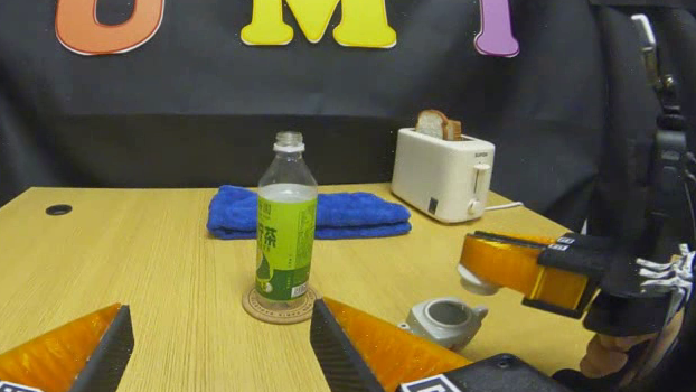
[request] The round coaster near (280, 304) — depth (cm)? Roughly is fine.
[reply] Looks like 35 centimetres.
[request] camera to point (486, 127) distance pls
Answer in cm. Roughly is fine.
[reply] Roughly 88 centimetres.
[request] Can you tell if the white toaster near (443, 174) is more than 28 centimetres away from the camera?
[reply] Yes.
